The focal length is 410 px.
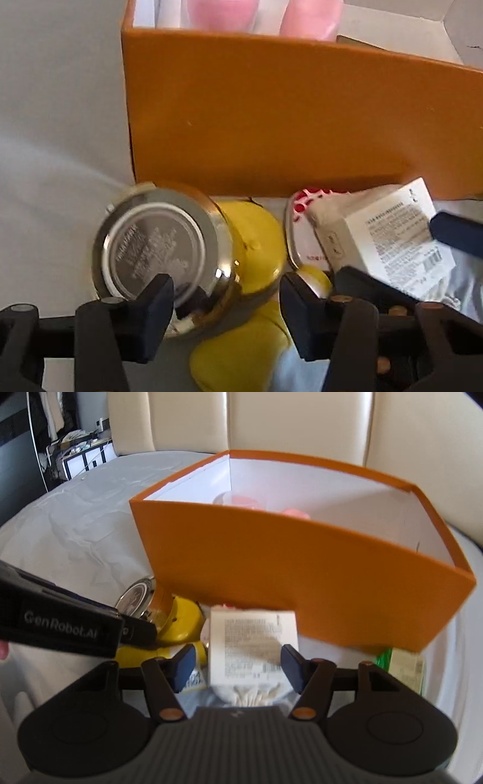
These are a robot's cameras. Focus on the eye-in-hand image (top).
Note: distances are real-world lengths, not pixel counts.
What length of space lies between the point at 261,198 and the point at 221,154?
47mm

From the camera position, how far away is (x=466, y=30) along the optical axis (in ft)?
1.073

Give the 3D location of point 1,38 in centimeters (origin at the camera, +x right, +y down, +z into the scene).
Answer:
(-18.7, -12.3, 26.5)

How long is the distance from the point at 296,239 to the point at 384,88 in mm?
89

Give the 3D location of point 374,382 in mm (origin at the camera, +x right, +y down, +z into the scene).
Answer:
(25, 34, 68)

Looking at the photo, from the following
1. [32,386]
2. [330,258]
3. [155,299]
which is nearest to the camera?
[32,386]

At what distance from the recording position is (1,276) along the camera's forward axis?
0.184 metres

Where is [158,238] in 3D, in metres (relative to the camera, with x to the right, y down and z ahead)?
(-0.036, 0.018, 0.177)

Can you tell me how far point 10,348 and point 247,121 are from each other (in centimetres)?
13.0

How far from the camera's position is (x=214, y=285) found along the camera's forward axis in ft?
0.546

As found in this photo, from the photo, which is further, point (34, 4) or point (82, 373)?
point (34, 4)

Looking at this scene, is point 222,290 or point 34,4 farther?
point 34,4

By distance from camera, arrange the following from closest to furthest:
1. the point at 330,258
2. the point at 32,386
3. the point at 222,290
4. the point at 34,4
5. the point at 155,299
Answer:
the point at 32,386 → the point at 155,299 → the point at 222,290 → the point at 330,258 → the point at 34,4

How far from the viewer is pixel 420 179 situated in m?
0.212

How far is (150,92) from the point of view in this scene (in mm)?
156

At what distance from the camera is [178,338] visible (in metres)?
0.185

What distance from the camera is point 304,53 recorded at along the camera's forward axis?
142mm

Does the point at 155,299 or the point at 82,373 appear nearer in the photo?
the point at 82,373

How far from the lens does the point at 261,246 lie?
0.203 m

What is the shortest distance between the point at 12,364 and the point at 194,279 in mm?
104

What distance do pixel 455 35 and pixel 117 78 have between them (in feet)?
1.031

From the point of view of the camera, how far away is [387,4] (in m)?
0.348

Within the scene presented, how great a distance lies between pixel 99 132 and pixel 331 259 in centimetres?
15.2
